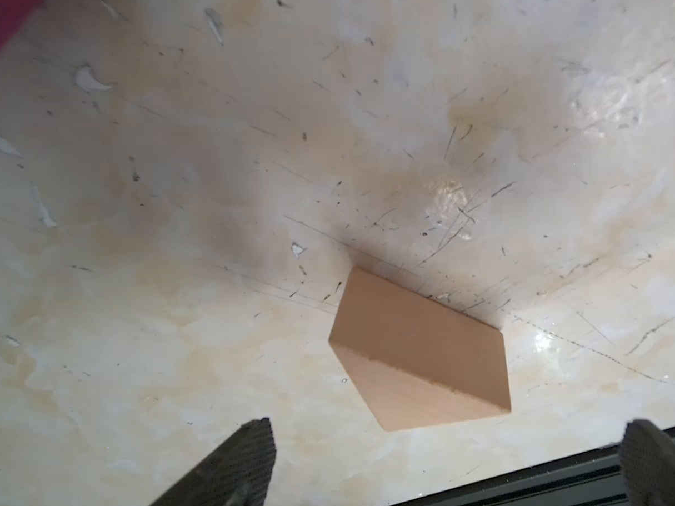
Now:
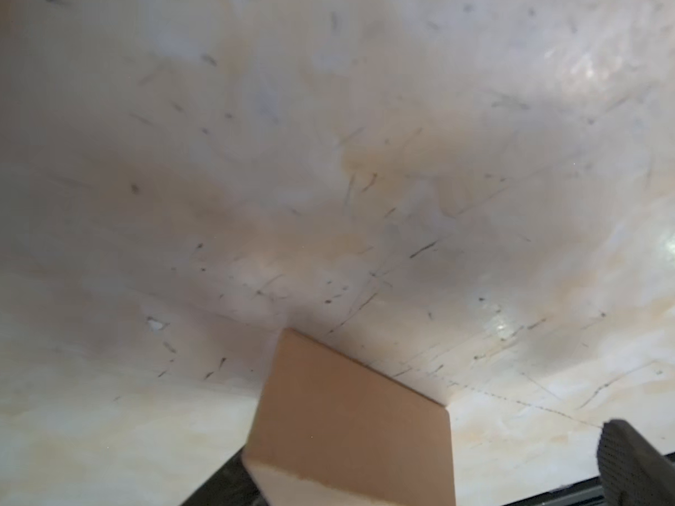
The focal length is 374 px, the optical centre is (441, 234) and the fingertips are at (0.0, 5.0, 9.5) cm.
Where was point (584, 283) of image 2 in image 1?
[633, 224]
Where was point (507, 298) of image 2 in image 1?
[567, 236]
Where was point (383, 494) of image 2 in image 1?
[441, 379]
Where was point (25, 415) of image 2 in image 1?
[190, 326]
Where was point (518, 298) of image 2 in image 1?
[575, 237]
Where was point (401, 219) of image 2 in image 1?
[487, 162]
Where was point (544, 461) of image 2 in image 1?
[595, 411]
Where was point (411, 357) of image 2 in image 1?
[484, 290]
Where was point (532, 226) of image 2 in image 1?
[589, 170]
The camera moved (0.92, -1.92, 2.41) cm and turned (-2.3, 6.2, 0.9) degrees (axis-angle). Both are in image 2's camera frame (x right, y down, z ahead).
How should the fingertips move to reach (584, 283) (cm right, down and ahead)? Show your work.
Match in image 1: (633, 224)
Lens distortion: small
With the camera's turn undone = (633, 224) rotated by (2.3, -6.2, -0.9) degrees = (584, 207)
Parallax in y = 207 - 283 = -76 px
Pixels from centre = 207 - 234 = -27 px
Depth = (focal length * move down - pixels from centre * move ahead) / parallax = (374 * (-1.92) - (-27) * 2.41) / (-76) = (-718.08 - (-65.07)) / (-76) = -653.01 / (-76) = 8.6 cm
Right of the camera = (x - centre x) * depth / focal length = (584 - 441) * 8.6 / 374 = 3.3 cm
Down from the camera = (y - centre y) * depth / focal length = (283 - 234) * 8.6 / 374 = 1.1 cm
From the fingertips = (right, down, depth) - fingertips = (3.3, 1.1, 8.6) - (0.0, 5.0, 9.5) = (3.3, -3.9, -0.9) cm
Is that point where the fingertips would close? no
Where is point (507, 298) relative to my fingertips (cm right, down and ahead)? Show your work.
Match in image 1: (567, 236)
Lens distortion: small
With the camera's turn undone = (567, 236) rotated by (2.3, -6.2, -0.9) degrees = (523, 220)
Parallax in y = 220 - 298 = -78 px
Pixels from centre = 220 - 234 = -14 px
Depth = (focal length * move down - pixels from centre * move ahead) / parallax = (374 * (-1.92) - (-14) * 2.41) / (-78) = (-718.08 - (-33.74)) / (-78) = -684.34 / (-78) = 8.8 cm
Right of the camera = (x - centre x) * depth / focal length = (507 - 441) * 8.8 / 374 = 1.6 cm
Down from the camera = (y - centre y) * depth / focal length = (298 - 234) * 8.8 / 374 = 1.5 cm
From the fingertips = (right, down, depth) - fingertips = (1.6, 1.5, 8.8) - (0.0, 5.0, 9.5) = (1.6, -3.5, -0.7) cm
Is that point where the fingertips would close? no
